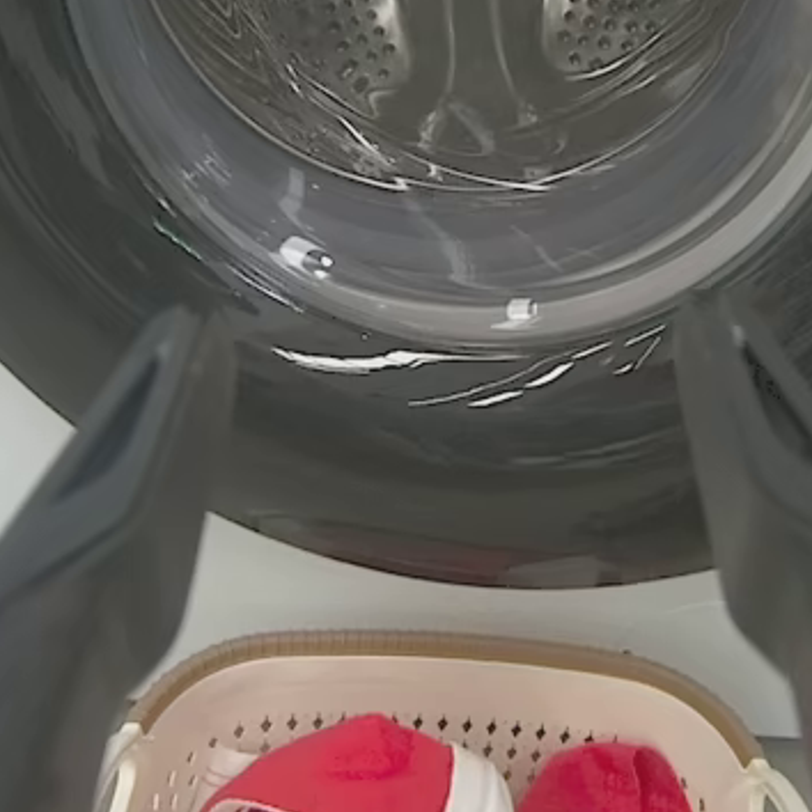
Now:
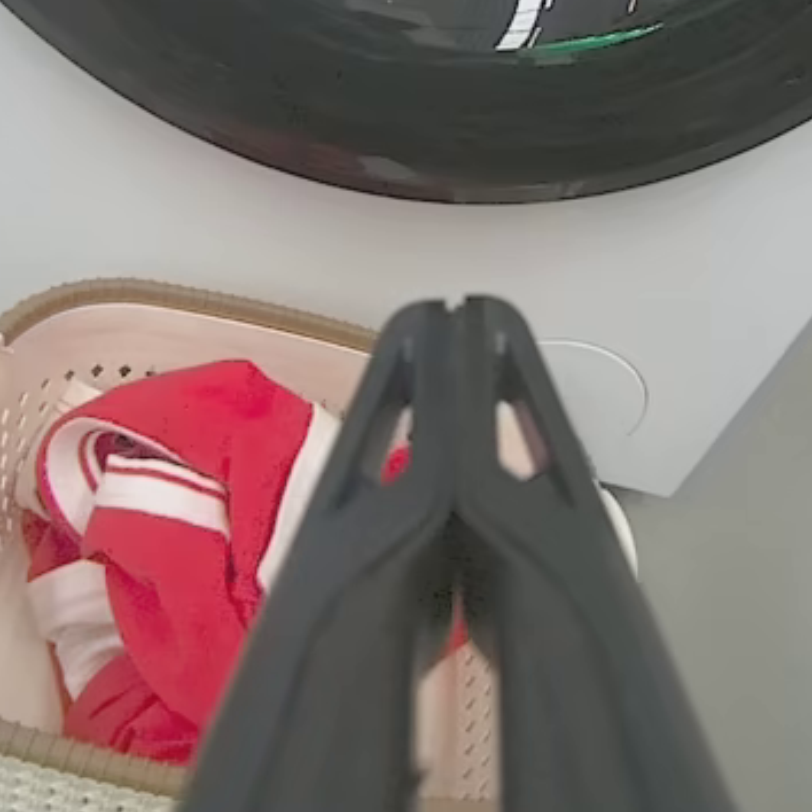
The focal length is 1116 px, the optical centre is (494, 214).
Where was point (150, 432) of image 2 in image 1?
[296, 808]
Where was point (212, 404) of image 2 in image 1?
[352, 769]
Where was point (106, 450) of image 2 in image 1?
out of view
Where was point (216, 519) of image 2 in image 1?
out of view
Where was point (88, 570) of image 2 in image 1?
out of view
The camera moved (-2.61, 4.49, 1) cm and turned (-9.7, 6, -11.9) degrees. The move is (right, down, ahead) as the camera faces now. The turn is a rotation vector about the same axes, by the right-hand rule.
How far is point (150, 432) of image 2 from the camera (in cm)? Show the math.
Same point in image 1: (296, 808)
Lens distortion: small
Corrected for the turn = (296, 808) rotated by (9.7, -6, 11.9) degrees = (95, 536)
Shift in y = 536 − 432 = 104 px
Pixels from centre = 536 − 214 = 322 px
Depth = (focal length × move down − pixels from centre × move ahead) / shift = (1116 × 4.49 − 322 × 1) / 104 = (5010.84 − 322) / 104 = 4688.84 / 104 = 45.1 cm
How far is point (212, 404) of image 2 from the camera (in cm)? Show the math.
Same point in image 1: (352, 769)
Lens distortion: small
Corrected for the turn = (352, 769) rotated by (9.7, -6, 11.9) degrees = (156, 510)
Shift in y = 510 − 404 = 106 px
Pixels from centre = 510 − 214 = 296 px
Depth = (focal length × move down − pixels from centre × move ahead) / shift = (1116 × 4.49 − 296 × 1) / 106 = (5010.84 − 296) / 106 = 4714.84 / 106 = 44.5 cm
